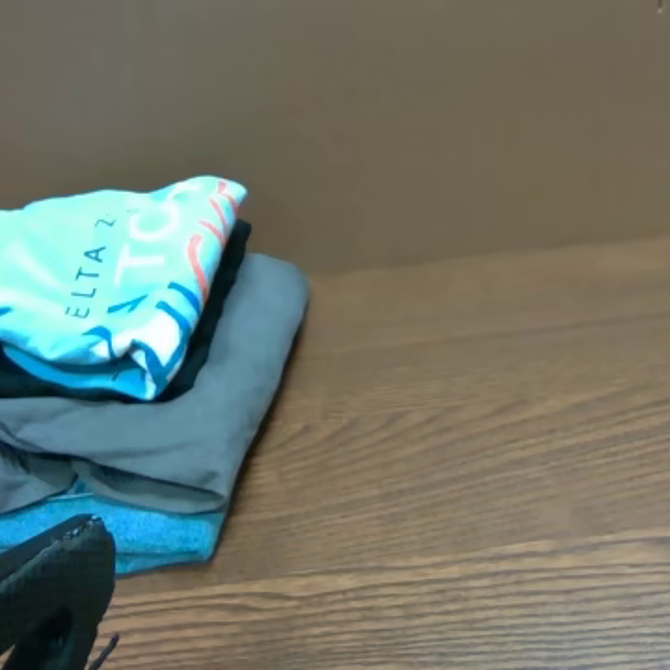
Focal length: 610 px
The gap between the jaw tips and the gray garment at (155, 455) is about 25.1 cm.
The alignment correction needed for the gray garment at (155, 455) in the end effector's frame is 12.8 cm left and 11.9 cm down.
